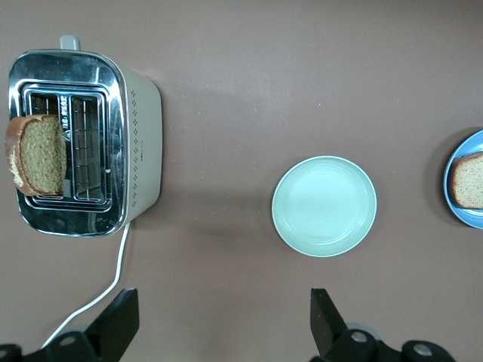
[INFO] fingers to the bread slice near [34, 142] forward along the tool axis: 20 cm.
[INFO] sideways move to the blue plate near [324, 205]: Right: 17 cm.
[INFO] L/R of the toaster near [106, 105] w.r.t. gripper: Left.
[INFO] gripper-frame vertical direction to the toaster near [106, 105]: Up.
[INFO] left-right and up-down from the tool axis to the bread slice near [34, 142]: Left: 25 cm; up: 10 cm.
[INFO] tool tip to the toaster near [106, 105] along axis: 22 cm.
